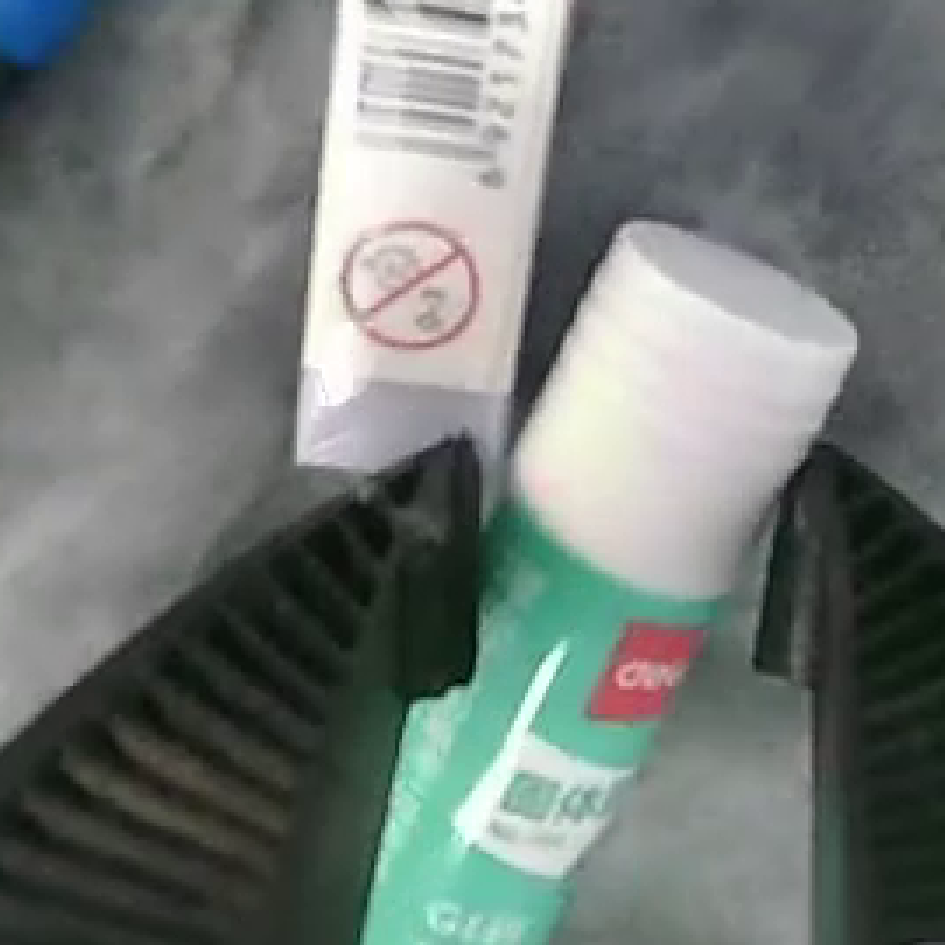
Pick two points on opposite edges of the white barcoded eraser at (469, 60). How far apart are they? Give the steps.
Actual size ≈ 1.9 cm
Edge pixels: (334, 41), (563, 74)
Size in the image = √((563 − 334)² + (74 − 41)²) = 231 px
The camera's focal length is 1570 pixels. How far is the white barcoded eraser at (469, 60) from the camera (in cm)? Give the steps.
Distance = focal length × actual size / size in the image = 1570 × 1.9 / 231 = 12.9 cm
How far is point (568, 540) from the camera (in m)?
0.121
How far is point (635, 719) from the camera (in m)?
0.126
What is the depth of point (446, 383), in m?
0.139
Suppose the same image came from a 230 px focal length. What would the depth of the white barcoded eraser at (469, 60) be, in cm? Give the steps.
Distance = focal length × actual size / size in the image = 230 × 1.9 / 231 = 1.9 cm
